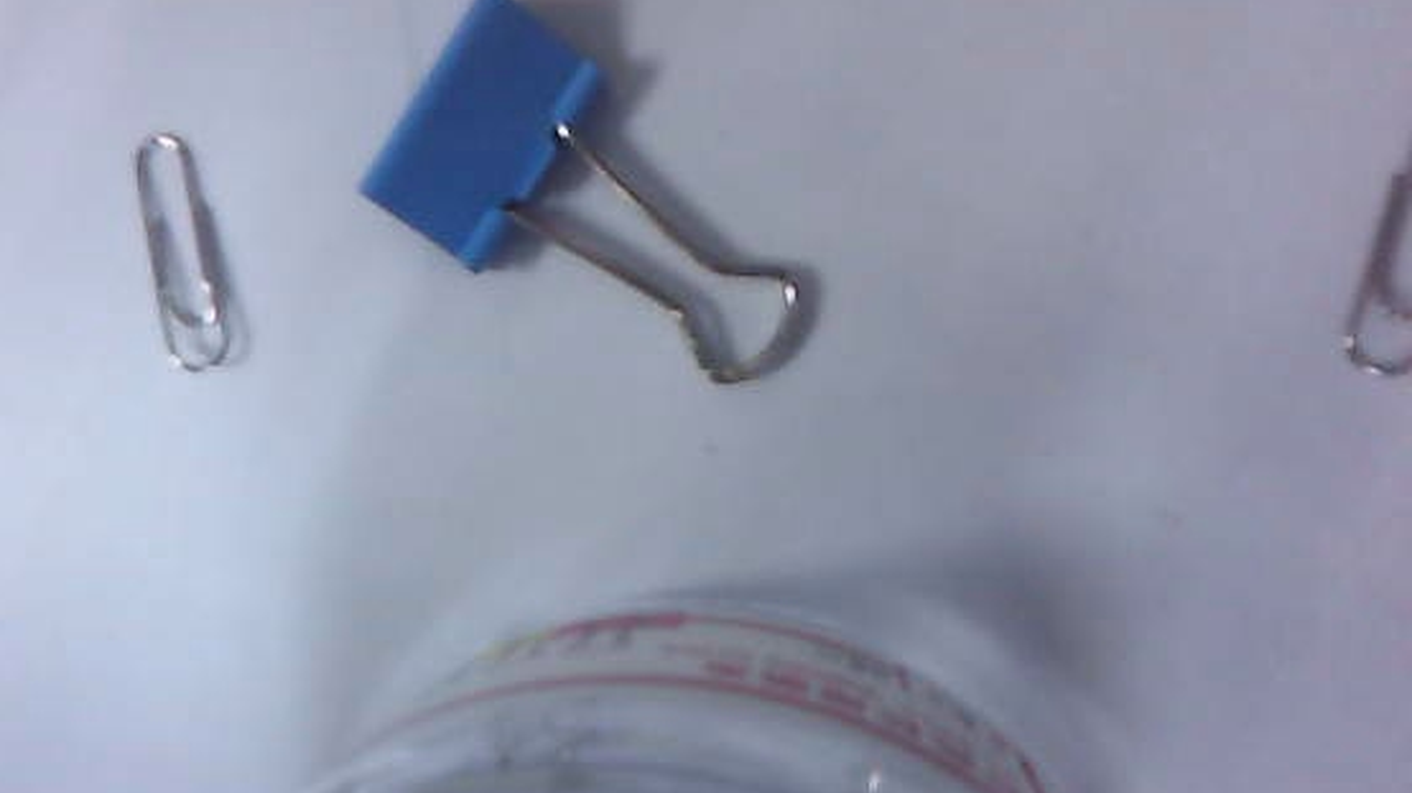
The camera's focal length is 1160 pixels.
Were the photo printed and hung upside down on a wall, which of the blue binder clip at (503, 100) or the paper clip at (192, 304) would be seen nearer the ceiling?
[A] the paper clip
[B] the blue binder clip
A
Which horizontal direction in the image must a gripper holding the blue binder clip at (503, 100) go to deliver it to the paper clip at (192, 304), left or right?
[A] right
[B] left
B
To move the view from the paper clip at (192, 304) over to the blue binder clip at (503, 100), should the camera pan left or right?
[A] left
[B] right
B
